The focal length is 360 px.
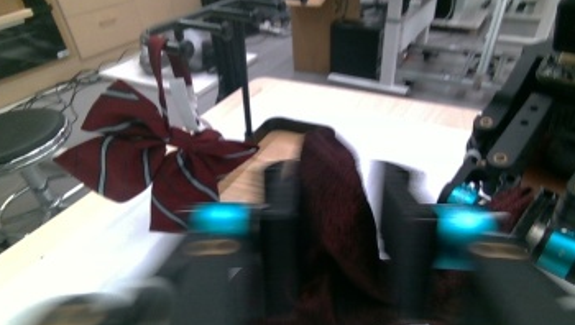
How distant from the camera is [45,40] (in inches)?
92.11

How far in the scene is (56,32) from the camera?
2389 millimetres

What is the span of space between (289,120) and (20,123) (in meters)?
0.984

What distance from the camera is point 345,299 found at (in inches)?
3.51

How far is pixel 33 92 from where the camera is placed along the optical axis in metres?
2.319

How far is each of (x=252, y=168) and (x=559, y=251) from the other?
337 mm

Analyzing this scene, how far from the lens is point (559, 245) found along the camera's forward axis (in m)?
0.124

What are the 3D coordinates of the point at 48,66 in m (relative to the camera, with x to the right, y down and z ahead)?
(-1.555, -0.625, 2.380)

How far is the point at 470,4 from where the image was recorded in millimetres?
3479

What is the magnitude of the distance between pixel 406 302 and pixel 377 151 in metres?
0.395

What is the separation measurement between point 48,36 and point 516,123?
285.2 cm

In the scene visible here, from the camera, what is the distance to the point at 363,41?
81.30 inches

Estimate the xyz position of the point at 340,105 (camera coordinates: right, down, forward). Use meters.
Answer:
(0.089, -0.094, 0.593)

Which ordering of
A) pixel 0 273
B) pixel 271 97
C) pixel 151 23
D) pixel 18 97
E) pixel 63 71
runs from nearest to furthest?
pixel 0 273, pixel 271 97, pixel 18 97, pixel 63 71, pixel 151 23

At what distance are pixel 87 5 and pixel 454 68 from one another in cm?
249.3

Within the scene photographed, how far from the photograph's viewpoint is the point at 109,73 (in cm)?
250.7

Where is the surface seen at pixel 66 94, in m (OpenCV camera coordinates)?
(-1.410, -0.434, 2.328)

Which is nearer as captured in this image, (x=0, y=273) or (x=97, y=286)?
(x=97, y=286)

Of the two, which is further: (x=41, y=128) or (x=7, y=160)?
(x=41, y=128)

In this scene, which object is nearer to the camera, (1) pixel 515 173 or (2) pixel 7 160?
(1) pixel 515 173

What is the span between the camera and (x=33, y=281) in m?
0.324

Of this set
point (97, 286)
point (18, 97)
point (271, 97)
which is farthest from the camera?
point (18, 97)

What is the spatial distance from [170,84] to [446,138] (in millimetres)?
370
